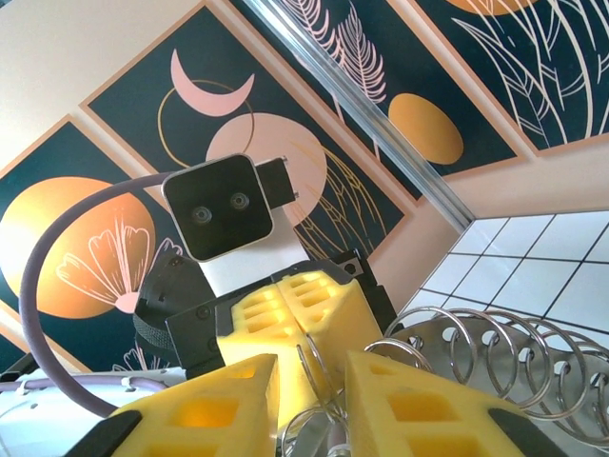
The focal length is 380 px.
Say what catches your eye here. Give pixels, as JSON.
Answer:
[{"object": "keyring", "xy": [312, 436]}]

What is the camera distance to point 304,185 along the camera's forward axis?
79.8 cm

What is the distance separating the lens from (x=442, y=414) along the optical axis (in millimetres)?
68

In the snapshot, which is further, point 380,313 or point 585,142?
point 585,142

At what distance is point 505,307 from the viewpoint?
22.02 inches

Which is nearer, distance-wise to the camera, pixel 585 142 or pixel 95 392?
pixel 95 392

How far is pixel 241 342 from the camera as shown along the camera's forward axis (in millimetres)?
114

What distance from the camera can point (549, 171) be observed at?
0.604 m

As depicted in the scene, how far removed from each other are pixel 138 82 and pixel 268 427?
2.571 ft

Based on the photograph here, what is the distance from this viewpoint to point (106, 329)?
0.694 m

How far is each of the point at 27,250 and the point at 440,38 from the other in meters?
0.775

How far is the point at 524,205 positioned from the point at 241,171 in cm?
69.4

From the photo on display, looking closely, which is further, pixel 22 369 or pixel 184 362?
pixel 22 369

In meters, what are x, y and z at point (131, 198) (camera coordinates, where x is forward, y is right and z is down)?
(0.710, -0.327, -0.064)

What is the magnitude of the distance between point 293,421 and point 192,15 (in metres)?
0.832

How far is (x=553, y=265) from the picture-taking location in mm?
549

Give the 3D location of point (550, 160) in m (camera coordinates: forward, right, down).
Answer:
(0.584, 0.386, -0.113)

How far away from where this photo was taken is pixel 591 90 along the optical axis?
0.462 metres
